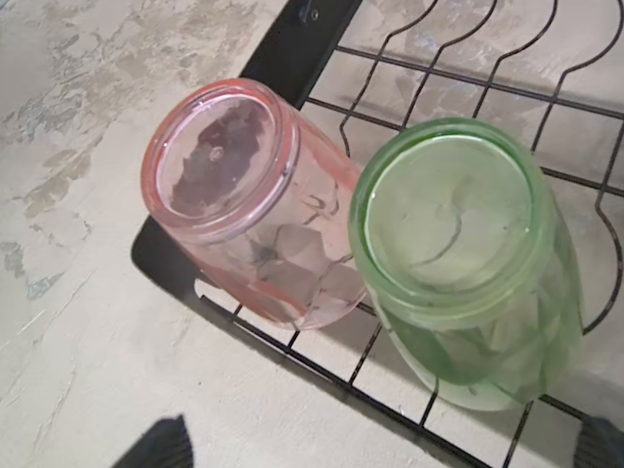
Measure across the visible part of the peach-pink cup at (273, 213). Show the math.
Actual size ~ 11.5 cm
Opposite edges: (176, 106), (357, 306)
Size in the image = sqrt((357 - 176)**2 + (306 - 106)**2) = 270 px
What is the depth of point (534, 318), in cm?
16.3
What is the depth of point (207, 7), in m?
0.429
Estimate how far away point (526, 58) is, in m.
0.297
